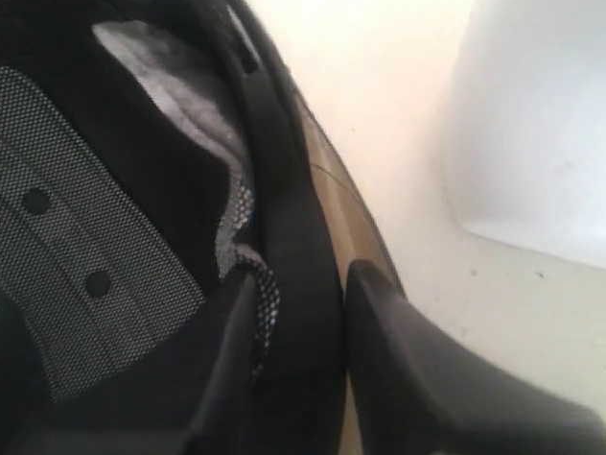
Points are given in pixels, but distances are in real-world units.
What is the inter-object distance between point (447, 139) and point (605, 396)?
0.128 meters

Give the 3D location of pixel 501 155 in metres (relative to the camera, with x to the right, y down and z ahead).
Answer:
(0.085, -0.031, 0.203)

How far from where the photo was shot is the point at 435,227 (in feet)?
0.767

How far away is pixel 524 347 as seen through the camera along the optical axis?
0.714 feet

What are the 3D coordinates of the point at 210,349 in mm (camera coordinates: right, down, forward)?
(-15, 20, 80)

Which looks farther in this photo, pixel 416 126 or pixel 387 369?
pixel 416 126

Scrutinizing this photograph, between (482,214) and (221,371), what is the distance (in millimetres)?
174

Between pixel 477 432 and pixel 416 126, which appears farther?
pixel 416 126

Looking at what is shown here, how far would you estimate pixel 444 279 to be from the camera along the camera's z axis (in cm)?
23.2

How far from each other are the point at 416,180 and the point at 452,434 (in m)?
0.187

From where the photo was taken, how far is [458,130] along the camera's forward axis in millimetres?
215

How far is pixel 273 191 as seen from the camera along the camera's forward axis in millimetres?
125

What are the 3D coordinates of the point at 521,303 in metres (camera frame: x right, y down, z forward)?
(0.101, 0.035, 0.222)

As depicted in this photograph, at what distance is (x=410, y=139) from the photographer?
0.759 ft

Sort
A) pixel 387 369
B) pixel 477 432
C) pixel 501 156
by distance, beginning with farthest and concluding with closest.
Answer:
pixel 501 156, pixel 387 369, pixel 477 432

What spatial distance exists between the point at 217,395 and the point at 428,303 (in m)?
0.182

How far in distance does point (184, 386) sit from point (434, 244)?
186mm

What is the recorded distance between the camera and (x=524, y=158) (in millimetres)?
199

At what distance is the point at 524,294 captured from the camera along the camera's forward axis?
0.223 meters

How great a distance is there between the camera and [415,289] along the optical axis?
23.5cm

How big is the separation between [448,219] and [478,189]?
0.075ft

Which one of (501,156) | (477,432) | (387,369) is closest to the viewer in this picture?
(477,432)

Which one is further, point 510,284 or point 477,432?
point 510,284
